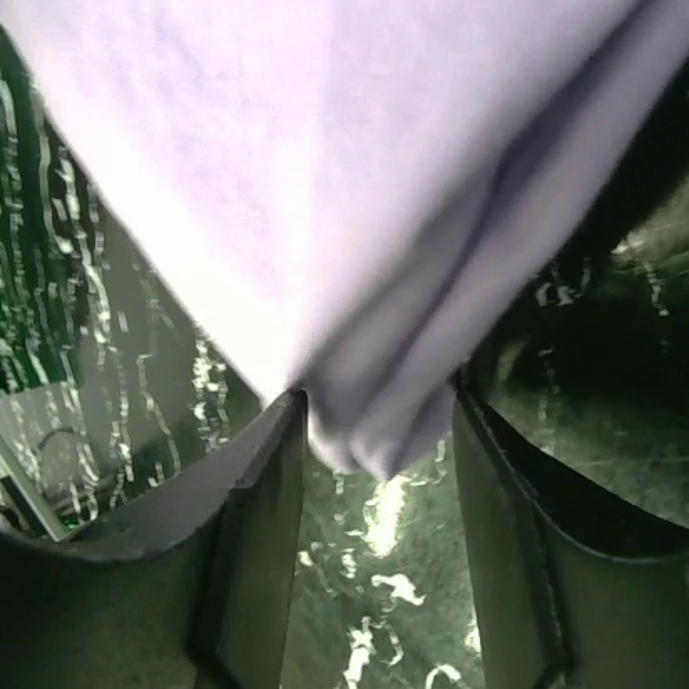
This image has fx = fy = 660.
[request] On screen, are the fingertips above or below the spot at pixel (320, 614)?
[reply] In the photo, the fingertips are above the spot at pixel (320, 614).
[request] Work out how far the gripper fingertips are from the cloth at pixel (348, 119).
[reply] Straight-line range from the fingertips to the cloth at pixel (348, 119): 6.3 cm.
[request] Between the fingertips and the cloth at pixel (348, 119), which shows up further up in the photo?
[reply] The cloth at pixel (348, 119) is further up in the photo.
